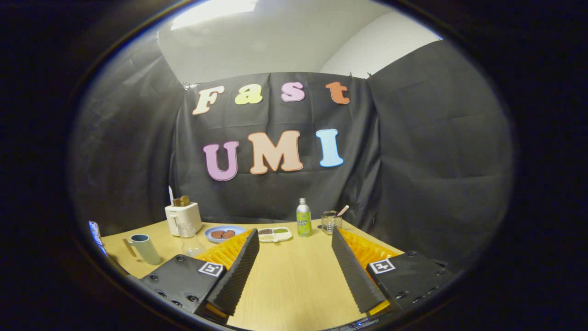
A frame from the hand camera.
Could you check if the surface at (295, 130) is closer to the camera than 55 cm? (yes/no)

no

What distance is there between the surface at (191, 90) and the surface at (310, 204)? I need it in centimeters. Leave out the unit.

187.1

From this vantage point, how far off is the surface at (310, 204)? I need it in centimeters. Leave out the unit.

101.8

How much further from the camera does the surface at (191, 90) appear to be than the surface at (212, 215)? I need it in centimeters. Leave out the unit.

16.8

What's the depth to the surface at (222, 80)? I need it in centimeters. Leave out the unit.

117.7

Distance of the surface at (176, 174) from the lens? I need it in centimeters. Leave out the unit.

100.8

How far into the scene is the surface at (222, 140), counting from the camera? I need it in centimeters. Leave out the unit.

106.4

